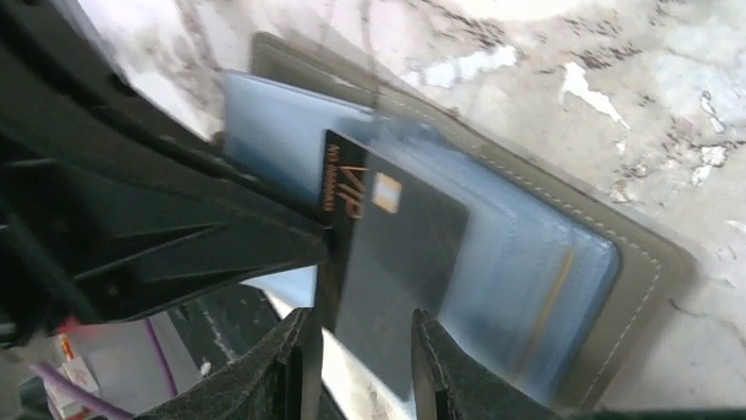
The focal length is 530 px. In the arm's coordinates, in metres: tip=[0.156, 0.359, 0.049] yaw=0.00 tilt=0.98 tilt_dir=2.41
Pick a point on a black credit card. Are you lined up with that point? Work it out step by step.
Black credit card: pixel (396, 223)
Going straight down, the gripper lands at: (417, 299)
Offset right in the picture ≈ -0.006 m
Offset up in the picture ≈ 0.024 m
Picture right, in the arm's axes = (cos(yaw), sin(yaw)) = (cos(0.00), sin(0.00)) = (1.000, 0.000)
Picture up, in the arm's axes = (-sin(yaw), cos(yaw)) = (0.000, 1.000)
Move = offset right * picture right + offset up * picture up = -0.006 * (1.000, 0.000) + 0.024 * (0.000, 1.000) = (-0.006, 0.024) m
New position = tip + move = (0.156, 0.359) + (-0.006, 0.024) = (0.150, 0.383) m
Length of the move = sqrt((-0.006)^2 + 0.024^2) = 0.025 m
Lined up (within 0.02 m)? 0.025 >= 0.02, so no
